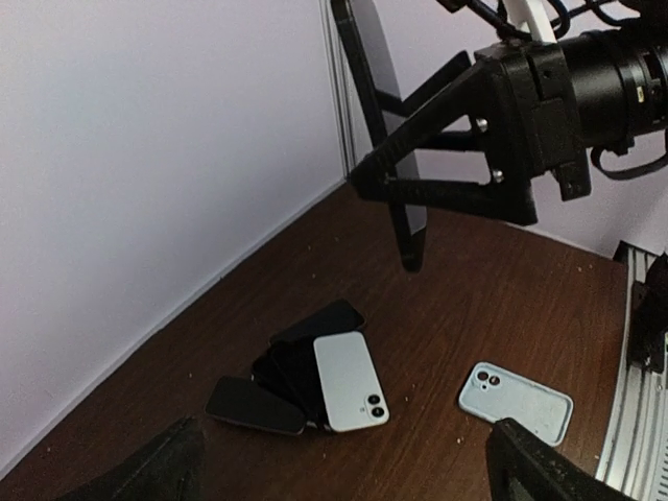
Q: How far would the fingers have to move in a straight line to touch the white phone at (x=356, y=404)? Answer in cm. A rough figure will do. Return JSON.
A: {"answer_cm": 32}
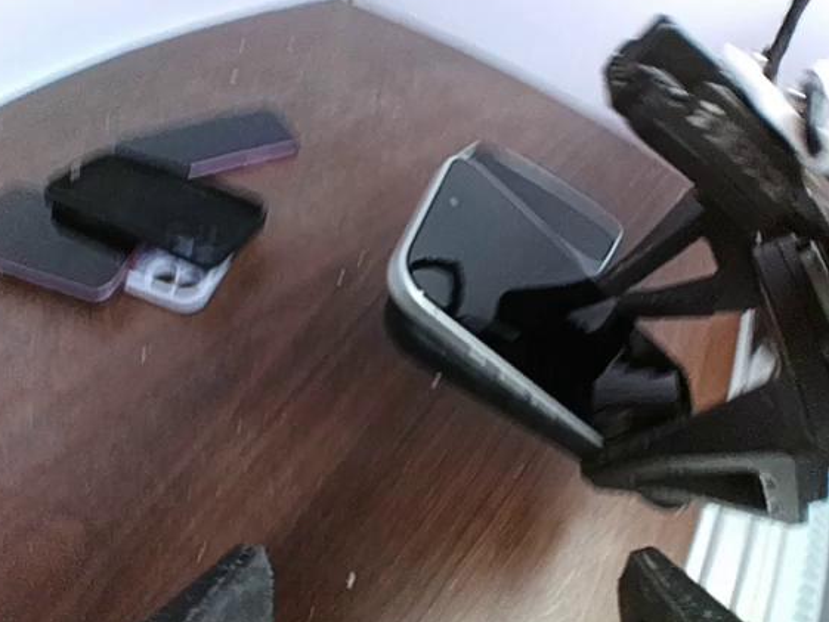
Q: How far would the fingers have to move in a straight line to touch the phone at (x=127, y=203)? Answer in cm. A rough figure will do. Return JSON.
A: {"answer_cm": 30}
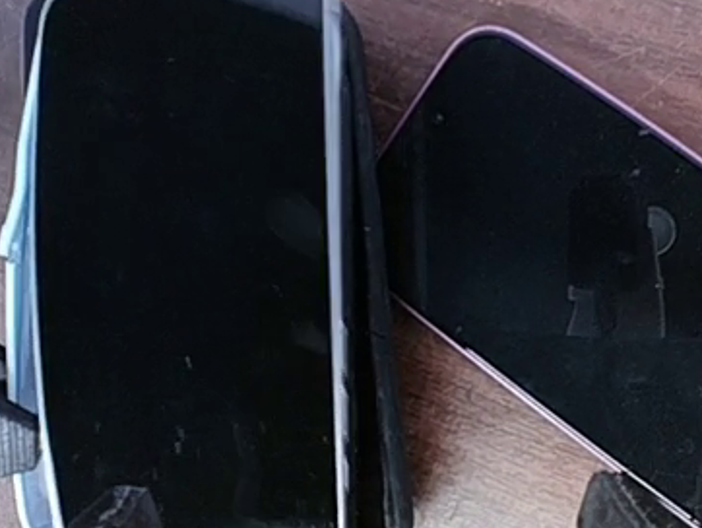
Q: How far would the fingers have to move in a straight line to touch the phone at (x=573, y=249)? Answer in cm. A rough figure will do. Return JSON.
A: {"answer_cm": 8}
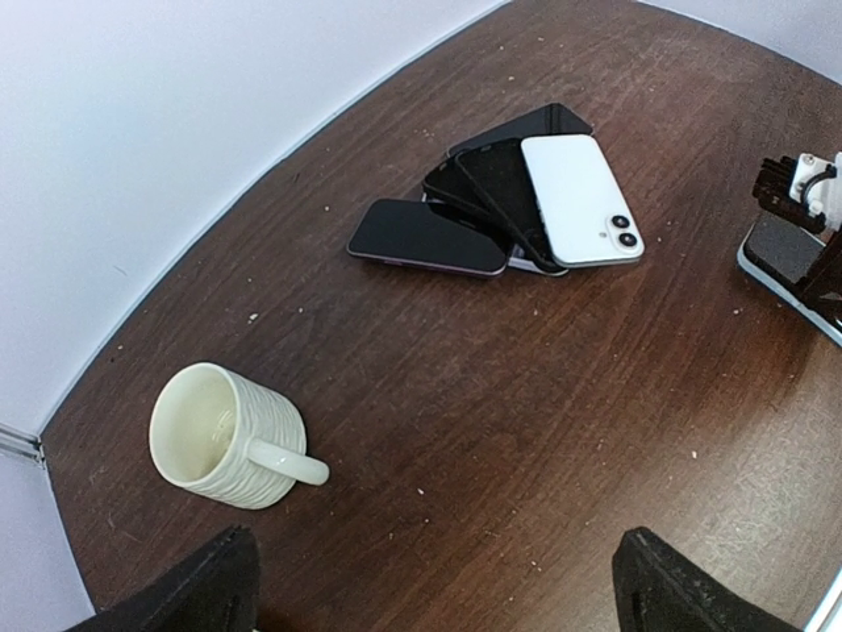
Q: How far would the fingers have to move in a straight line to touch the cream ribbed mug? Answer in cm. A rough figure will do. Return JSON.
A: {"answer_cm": 21}
